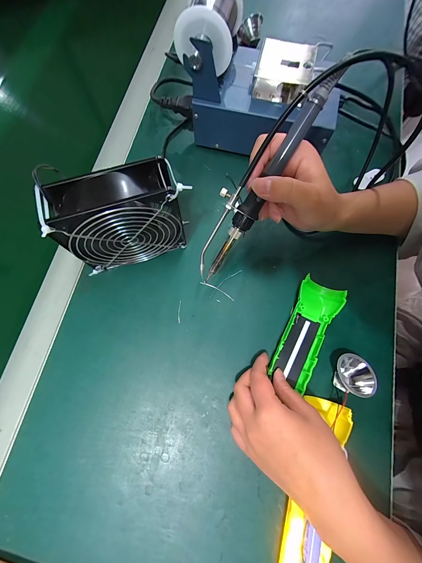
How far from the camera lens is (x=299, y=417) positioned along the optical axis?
21.2cm

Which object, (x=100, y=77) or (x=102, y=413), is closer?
(x=102, y=413)

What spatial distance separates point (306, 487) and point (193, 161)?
39.5cm

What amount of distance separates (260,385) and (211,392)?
7.3 centimetres

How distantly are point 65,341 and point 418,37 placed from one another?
67.4 cm

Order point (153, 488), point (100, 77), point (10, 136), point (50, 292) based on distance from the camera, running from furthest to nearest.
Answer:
point (100, 77), point (10, 136), point (50, 292), point (153, 488)

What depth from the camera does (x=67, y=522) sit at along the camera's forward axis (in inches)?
9.73

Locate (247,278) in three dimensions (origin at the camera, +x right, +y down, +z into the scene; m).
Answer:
(0.048, -0.004, 0.320)

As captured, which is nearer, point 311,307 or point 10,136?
point 311,307

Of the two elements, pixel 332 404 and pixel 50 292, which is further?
pixel 50 292

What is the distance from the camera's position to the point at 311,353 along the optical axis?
28.0cm

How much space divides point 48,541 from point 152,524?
0.338 ft

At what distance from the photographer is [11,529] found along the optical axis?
242 millimetres

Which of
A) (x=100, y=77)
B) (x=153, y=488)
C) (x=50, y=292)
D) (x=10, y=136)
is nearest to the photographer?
(x=153, y=488)

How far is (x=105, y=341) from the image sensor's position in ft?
0.959

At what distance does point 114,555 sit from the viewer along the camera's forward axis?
0.790 ft

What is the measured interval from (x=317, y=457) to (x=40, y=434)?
282 millimetres

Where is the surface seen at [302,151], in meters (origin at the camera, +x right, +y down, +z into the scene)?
(0.082, -0.116, 0.217)

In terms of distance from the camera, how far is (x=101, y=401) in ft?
0.904

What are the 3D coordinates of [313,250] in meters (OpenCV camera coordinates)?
(0.136, -0.042, 0.324)

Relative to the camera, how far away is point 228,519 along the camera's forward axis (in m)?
0.247

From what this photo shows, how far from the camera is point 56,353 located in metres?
0.287

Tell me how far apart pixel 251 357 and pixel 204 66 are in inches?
13.04
